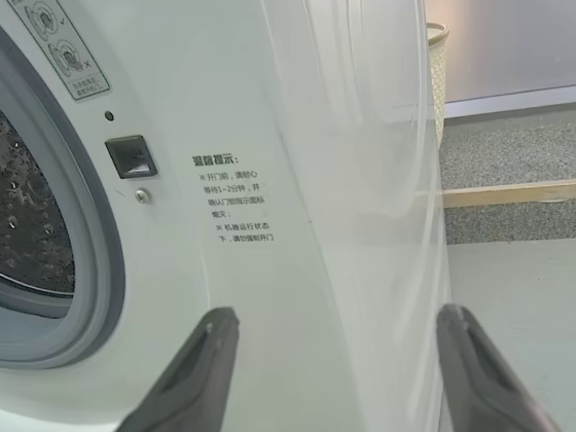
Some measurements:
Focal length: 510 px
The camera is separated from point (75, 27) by 0.241 metres.
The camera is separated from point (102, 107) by 0.260 metres.
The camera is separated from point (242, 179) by 0.233 metres.
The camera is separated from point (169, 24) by 0.206 metres.
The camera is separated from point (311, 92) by 0.234 metres.
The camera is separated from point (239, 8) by 0.197 metres.
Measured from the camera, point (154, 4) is 0.204 metres away.
